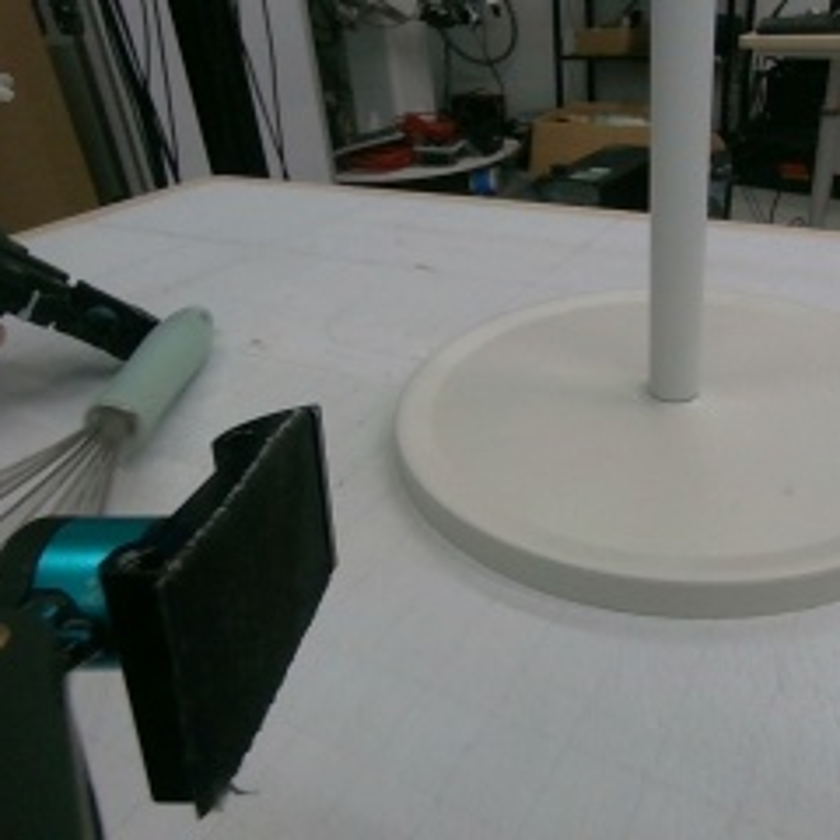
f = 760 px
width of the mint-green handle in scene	0.023 metres
